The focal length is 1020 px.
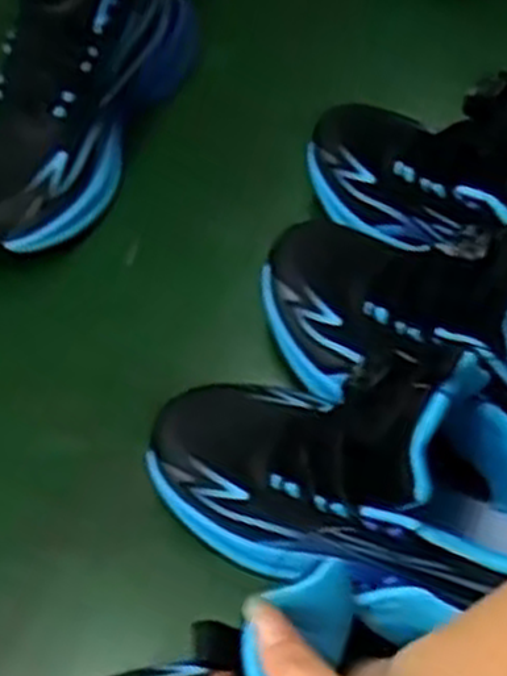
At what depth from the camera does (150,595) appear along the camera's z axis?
19.81 inches

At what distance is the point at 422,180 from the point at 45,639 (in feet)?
0.998

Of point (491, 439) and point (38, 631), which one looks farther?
point (38, 631)

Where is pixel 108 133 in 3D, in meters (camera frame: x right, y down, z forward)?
(-0.088, -0.126, 0.653)

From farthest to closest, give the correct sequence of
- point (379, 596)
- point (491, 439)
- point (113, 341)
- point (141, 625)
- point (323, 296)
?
point (113, 341)
point (323, 296)
point (141, 625)
point (491, 439)
point (379, 596)

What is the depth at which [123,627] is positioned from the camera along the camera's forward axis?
496mm

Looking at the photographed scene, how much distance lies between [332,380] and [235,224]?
0.153 meters

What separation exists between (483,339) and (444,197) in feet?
0.354

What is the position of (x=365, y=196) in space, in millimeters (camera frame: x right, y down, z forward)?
(66, -83, 601)

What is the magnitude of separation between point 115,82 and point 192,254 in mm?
118

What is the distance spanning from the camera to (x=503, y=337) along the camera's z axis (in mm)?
445

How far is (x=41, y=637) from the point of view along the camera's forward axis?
498 millimetres

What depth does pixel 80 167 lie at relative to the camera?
0.636 metres

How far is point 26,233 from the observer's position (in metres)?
0.616

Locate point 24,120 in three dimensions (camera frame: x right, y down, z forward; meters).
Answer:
(-0.134, -0.128, 0.630)

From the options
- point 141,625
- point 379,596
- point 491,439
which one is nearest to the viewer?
point 379,596

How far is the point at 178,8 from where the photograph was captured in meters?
0.715

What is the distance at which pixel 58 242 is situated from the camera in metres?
0.632

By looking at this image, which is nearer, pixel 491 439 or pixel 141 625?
pixel 491 439

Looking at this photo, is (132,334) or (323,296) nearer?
(323,296)

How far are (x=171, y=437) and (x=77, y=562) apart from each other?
0.264 ft

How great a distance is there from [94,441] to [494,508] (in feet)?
0.730

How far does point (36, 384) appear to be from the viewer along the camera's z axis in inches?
23.61
